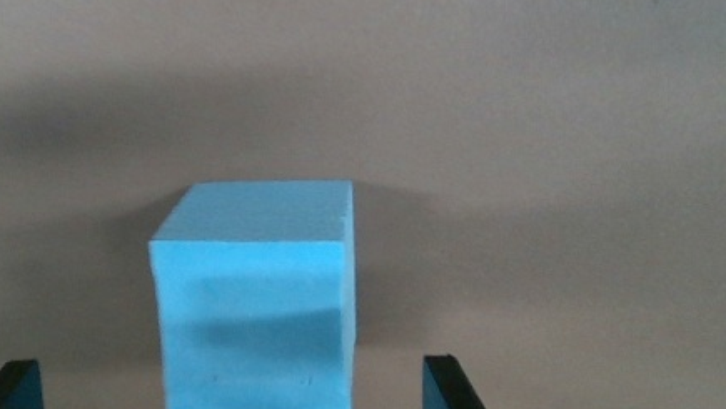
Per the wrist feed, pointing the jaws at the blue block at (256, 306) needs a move up.
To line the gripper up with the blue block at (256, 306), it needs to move 0.6 cm to the right.
